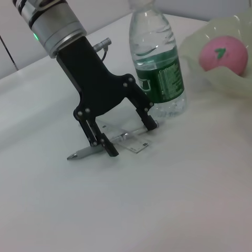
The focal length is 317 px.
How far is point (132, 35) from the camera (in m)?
0.406
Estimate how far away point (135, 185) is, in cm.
37.7
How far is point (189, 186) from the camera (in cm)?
35.0
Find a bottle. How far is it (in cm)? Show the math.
Location: (157, 62)
Endpoints: (132, 63), (177, 54)
Size in the image = sqrt((177 - 132)^2 + (63 - 54)^2) = 46 px
True size: about 5.8 cm
Distance from the camera = focal length * true size / size in the image = 317 * 5.8 / 46 = 40.0 cm
